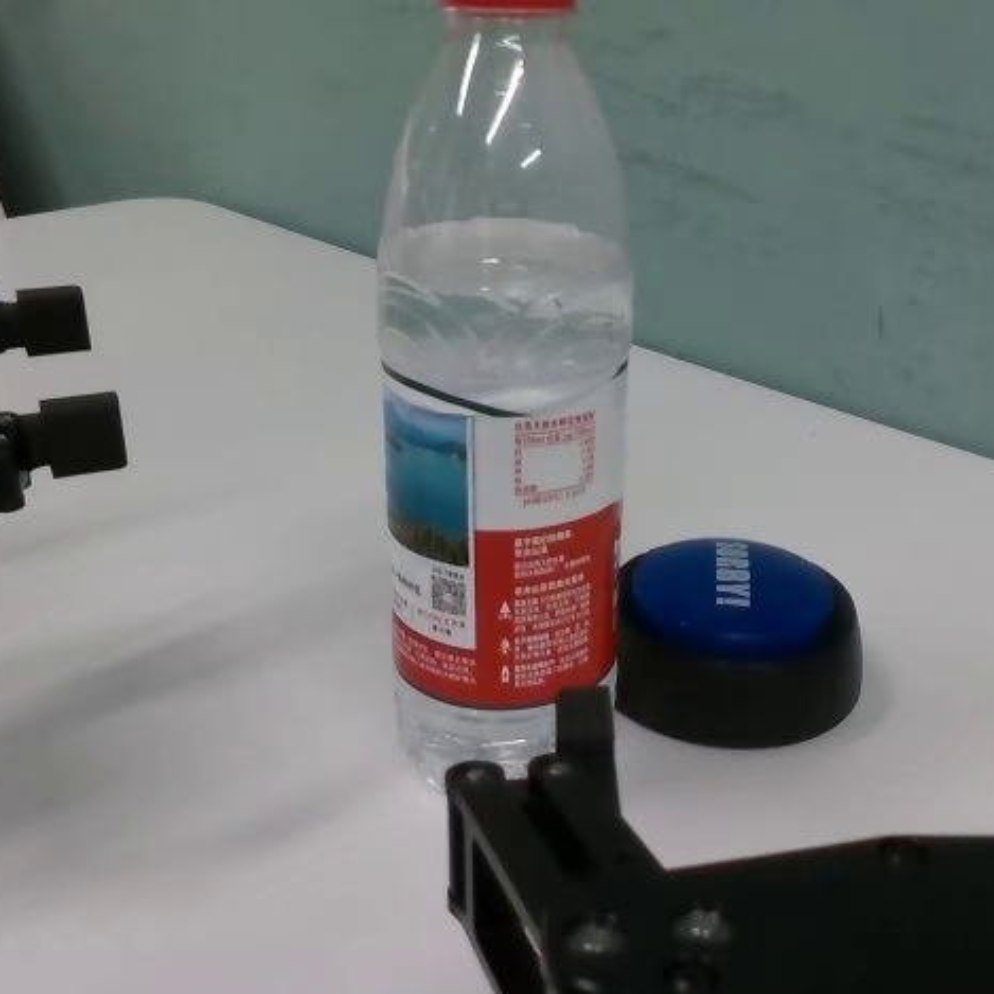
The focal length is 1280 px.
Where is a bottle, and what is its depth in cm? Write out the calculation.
Location: (501, 259)
Edges: (386, 394), (624, 394)
Size in the image = 624 − 386 = 238 px
Real size ≈ 5.9 cm
Depth = focal length × real size ÷ size in the image = 1280 × 5.9 ÷ 238 = 31.7 cm
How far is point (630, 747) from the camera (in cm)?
38.9
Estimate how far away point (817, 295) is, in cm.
62.7
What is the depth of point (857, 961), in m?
0.105
